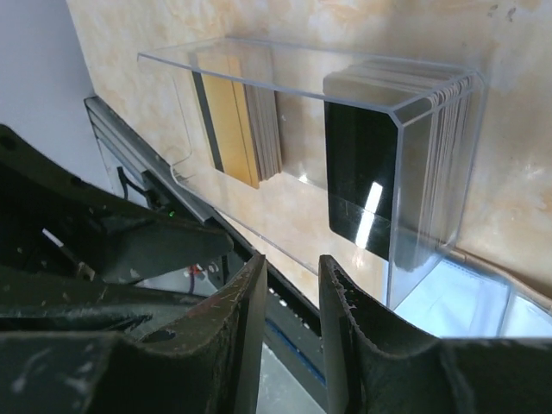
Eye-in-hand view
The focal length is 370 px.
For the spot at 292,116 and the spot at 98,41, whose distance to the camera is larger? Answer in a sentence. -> Depth comparison of the spot at 292,116 and the spot at 98,41: the farther is the spot at 98,41.
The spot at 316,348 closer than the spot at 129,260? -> No.
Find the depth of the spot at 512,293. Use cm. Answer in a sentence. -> The spot at 512,293 has a depth from the camera of 16.7 centimetres.
